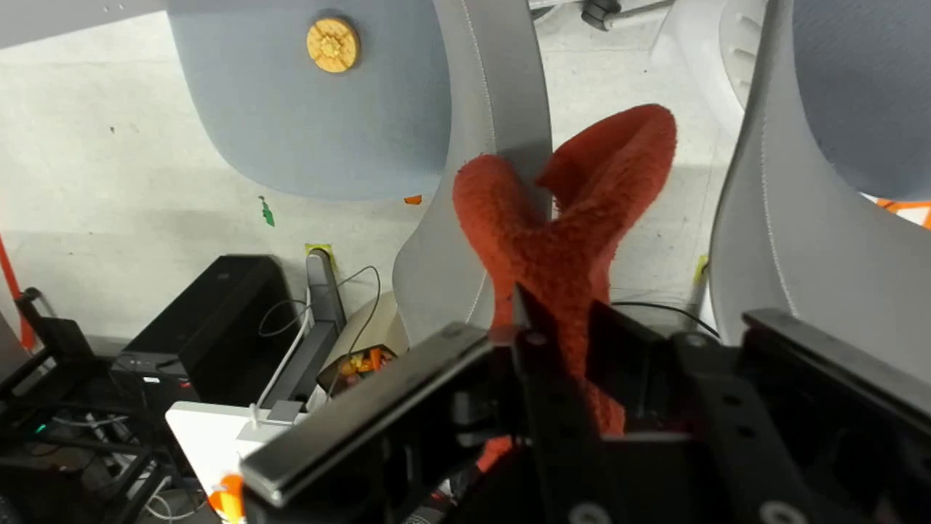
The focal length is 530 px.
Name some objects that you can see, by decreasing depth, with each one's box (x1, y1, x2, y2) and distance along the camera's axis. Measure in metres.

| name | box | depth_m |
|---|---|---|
| box of orange objects | [317, 344, 396, 397] | 1.485 |
| black computer case | [112, 255, 299, 414] | 1.277 |
| orange plastic object | [307, 18, 359, 73] | 0.746 |
| gray chair | [710, 0, 931, 382] | 0.611 |
| white plastic device | [651, 0, 766, 138] | 0.533 |

